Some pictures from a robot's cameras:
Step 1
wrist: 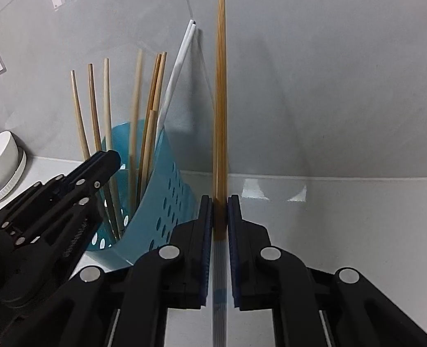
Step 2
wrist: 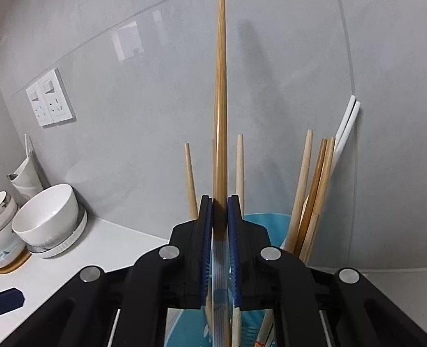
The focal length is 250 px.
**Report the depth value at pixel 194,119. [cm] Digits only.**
25.2

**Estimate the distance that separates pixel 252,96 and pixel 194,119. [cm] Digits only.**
7.0

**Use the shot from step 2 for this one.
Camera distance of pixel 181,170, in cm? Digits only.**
30.6

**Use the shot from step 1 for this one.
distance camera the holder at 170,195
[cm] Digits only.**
27.4

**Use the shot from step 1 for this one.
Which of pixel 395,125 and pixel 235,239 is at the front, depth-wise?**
pixel 235,239

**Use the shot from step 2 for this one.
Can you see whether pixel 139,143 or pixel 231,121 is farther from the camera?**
pixel 139,143

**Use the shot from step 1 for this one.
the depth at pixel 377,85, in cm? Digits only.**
20.6

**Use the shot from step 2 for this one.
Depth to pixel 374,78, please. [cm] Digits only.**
15.1

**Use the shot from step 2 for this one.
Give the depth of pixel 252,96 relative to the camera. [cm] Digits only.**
20.9

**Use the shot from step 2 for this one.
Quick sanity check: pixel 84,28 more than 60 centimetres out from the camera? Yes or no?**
no

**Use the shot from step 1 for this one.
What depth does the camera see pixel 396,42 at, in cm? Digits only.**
16.4

